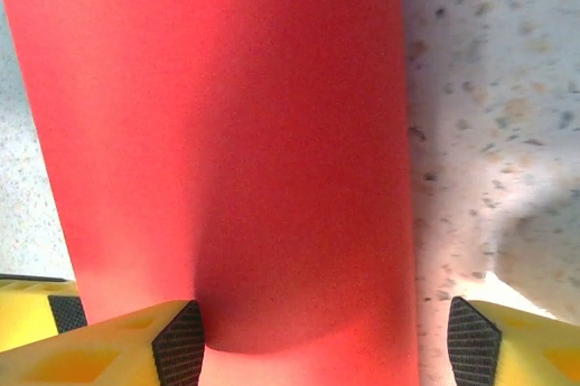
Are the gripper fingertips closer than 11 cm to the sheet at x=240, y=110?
Yes.
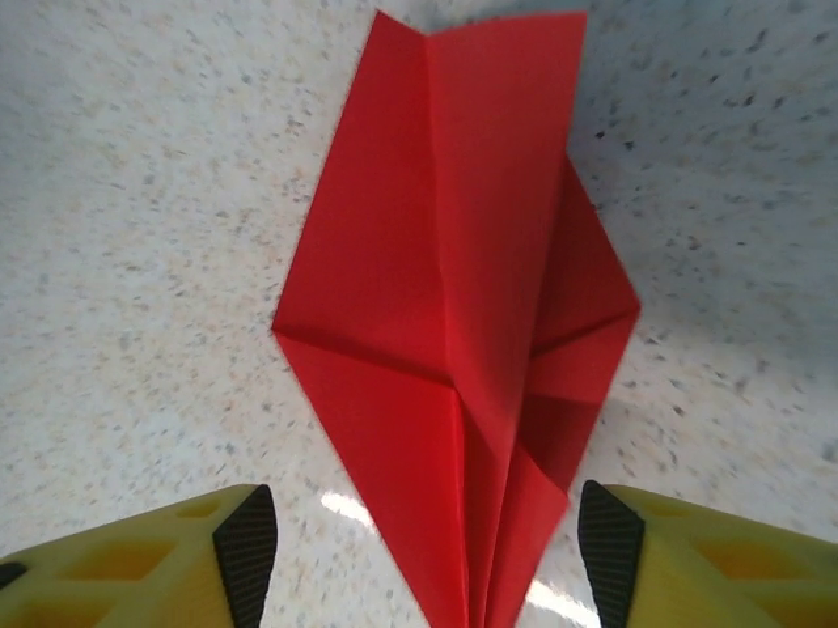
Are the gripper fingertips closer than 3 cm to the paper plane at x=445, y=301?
No.
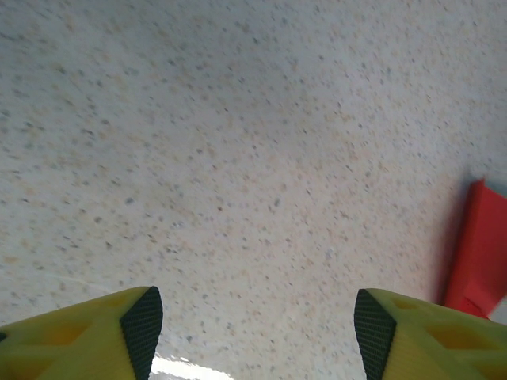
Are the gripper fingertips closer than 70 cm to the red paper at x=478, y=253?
Yes.
